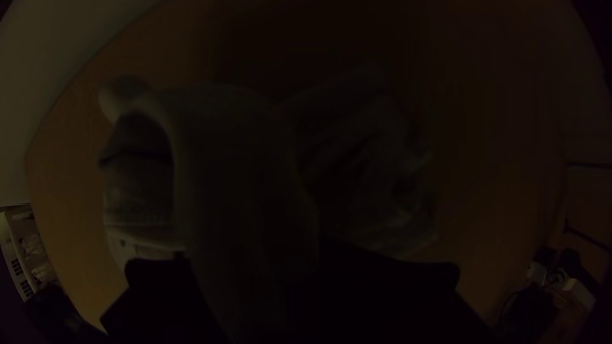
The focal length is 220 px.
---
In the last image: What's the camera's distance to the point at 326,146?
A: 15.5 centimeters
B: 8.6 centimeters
A
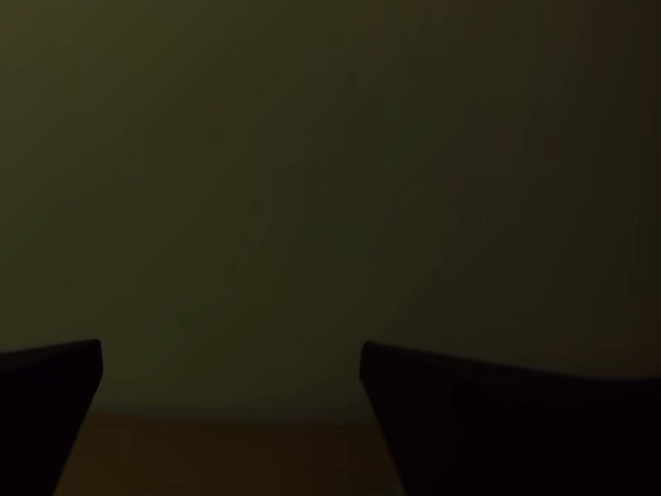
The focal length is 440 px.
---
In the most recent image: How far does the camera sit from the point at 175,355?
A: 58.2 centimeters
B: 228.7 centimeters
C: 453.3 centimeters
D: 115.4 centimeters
A
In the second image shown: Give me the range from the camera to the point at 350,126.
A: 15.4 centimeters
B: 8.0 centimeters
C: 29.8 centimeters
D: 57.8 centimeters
D
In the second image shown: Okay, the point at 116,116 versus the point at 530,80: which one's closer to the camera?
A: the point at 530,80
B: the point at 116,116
B
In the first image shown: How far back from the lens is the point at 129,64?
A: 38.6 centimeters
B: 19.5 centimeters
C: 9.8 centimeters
B
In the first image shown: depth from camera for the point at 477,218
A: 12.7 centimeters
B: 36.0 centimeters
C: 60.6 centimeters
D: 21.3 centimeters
D
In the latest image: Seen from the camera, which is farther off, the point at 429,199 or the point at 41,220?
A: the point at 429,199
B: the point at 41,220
A
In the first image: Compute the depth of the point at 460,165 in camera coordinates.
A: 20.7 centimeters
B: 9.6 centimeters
A
